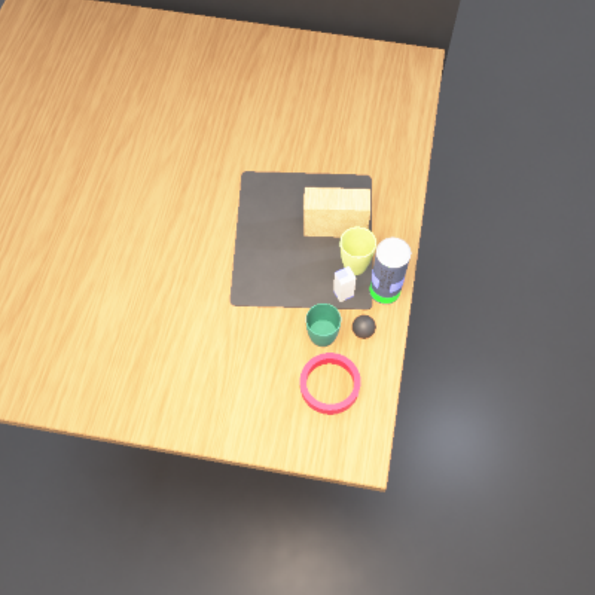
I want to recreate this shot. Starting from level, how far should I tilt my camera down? 63°
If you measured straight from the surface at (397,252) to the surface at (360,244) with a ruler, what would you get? 0.135 m
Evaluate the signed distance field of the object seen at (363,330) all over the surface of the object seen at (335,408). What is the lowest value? 0.043 m
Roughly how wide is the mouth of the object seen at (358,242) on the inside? 0.056 m
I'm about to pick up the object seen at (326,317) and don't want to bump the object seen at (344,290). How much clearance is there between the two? 0.038 m
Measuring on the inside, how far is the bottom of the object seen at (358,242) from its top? 0.073 m
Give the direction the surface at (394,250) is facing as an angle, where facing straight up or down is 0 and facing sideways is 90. 0°
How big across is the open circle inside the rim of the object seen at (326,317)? 0.054 m
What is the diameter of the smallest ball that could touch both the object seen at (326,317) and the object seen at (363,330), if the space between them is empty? 0.021 m
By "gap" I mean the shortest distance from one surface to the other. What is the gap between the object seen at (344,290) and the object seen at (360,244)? 0.013 m
